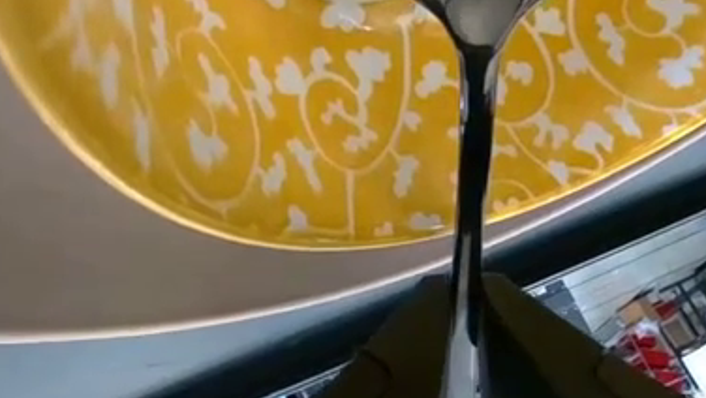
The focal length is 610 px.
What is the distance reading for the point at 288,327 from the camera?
0.330m

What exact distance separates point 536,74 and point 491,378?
3.24 inches

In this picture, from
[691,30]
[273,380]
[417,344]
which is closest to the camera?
[417,344]

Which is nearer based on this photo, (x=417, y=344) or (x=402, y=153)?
(x=417, y=344)

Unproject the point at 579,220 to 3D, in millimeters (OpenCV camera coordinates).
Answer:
(137, 13, 359)

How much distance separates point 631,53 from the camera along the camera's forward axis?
14.3cm

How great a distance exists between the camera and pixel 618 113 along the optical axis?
14.6cm

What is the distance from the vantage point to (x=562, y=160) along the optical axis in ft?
0.487

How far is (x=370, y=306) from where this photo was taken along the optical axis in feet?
1.137

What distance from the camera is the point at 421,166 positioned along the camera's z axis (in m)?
0.139

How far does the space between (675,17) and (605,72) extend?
20 mm

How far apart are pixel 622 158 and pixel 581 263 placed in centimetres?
23.1

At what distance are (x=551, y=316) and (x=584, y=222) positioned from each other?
11.87 inches

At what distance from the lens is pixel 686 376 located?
313.5 cm

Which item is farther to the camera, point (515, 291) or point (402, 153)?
point (402, 153)

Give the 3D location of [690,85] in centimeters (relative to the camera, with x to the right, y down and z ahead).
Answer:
(8.1, -2.7, 14.0)

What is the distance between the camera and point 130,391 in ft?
1.088
